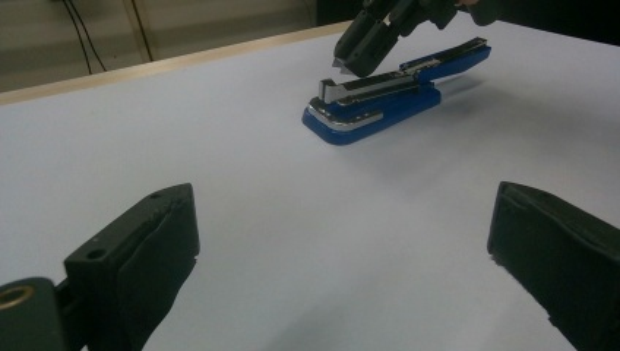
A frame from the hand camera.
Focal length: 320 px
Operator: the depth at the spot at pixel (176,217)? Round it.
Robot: 3 in.
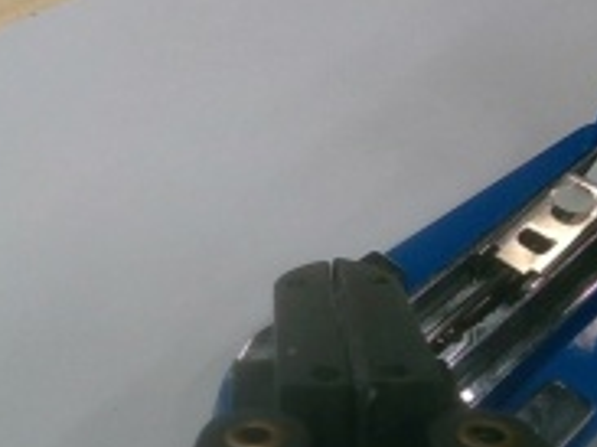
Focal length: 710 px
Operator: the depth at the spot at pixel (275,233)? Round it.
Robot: 7 in.
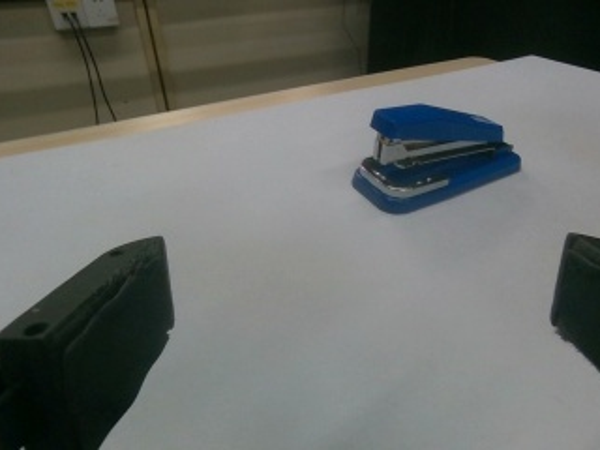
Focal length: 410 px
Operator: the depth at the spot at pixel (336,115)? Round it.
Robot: 16 in.
